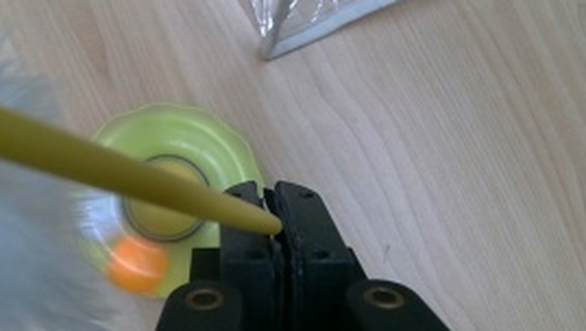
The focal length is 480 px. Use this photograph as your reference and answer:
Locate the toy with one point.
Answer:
(203, 140)

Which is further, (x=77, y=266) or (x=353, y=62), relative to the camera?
(x=353, y=62)

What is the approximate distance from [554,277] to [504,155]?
79 mm

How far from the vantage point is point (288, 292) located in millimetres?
84

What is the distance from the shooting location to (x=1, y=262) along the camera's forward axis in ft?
0.75

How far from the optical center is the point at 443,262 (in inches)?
11.34

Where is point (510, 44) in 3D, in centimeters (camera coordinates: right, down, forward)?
(13.5, -7.6, 32.1)

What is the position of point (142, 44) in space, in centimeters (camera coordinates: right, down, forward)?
(-8.5, -6.8, 26.1)

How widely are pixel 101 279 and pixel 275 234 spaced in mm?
179

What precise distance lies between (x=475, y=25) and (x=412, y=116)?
7.5 centimetres

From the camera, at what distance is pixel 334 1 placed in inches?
11.43

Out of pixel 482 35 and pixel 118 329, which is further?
pixel 482 35

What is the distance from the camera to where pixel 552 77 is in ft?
1.07

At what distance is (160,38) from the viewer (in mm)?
264

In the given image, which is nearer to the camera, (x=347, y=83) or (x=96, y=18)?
(x=96, y=18)

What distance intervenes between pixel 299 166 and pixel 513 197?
0.13 m

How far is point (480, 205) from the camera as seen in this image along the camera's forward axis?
30.0 centimetres

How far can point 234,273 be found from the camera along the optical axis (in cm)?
8.1

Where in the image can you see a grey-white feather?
(1, 210)
